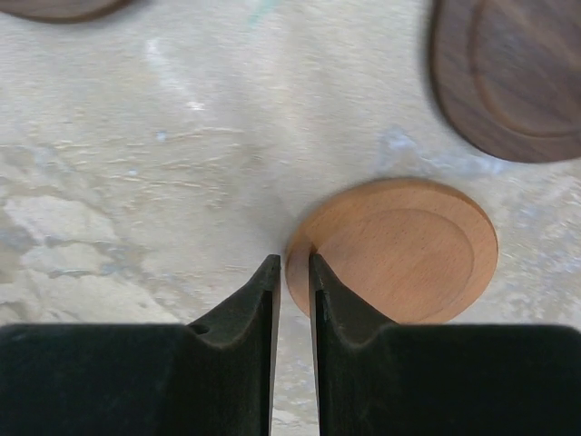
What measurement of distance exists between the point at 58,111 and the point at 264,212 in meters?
0.080

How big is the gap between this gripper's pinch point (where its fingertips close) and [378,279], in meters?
0.039

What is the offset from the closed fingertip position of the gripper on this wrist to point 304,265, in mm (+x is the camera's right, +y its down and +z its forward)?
(5, 3, 4)

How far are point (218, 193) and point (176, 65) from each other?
4.8 cm

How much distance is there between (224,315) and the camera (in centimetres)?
8.4

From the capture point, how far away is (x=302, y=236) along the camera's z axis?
0.145m

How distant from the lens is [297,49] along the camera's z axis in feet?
0.352

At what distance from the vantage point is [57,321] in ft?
0.620

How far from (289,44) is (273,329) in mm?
88

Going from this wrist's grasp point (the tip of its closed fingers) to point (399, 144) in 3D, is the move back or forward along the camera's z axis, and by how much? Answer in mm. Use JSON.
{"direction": "back", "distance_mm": 24}

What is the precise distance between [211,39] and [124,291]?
0.413 feet

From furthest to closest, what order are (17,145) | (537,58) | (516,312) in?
(516,312), (17,145), (537,58)

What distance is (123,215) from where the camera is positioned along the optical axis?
14.6cm

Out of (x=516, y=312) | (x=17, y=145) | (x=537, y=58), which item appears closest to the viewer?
(x=537, y=58)

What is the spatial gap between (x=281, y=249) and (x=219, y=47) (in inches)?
3.24

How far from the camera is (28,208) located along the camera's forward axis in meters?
0.144

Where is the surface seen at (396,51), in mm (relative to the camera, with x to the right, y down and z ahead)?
(30, -52, 107)

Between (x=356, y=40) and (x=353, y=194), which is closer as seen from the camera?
(x=356, y=40)

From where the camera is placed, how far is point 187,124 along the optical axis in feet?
0.401

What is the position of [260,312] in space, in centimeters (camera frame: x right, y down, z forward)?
(-0.9, 2.2, 8.8)

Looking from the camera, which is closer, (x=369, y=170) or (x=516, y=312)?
(x=369, y=170)

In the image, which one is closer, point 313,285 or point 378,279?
point 313,285

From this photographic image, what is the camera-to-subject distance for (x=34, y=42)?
0.107 metres

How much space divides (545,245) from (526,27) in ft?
0.311

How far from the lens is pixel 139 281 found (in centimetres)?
16.9

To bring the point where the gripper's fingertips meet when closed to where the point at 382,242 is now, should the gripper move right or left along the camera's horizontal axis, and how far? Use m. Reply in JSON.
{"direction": "right", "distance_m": 0.036}

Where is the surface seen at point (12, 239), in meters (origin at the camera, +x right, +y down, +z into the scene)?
(-0.125, 0.007, 0.155)
